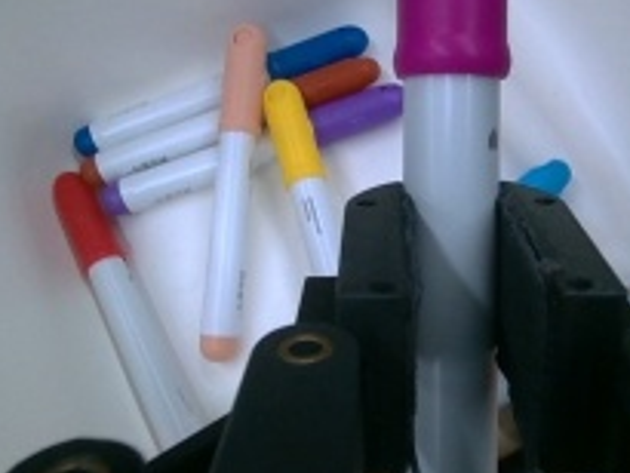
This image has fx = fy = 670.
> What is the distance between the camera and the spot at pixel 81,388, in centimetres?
I'd estimate 25.2 centimetres.
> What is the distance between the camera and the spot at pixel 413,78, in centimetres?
I'd estimate 9.8 centimetres.
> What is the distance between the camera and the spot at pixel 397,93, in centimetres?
I'd estimate 27.8 centimetres.
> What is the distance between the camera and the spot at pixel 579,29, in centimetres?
I'd estimate 25.9 centimetres.
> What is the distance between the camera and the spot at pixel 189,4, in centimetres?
I'd estimate 26.5 centimetres.
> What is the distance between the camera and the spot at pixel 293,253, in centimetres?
I'd estimate 27.9 centimetres.
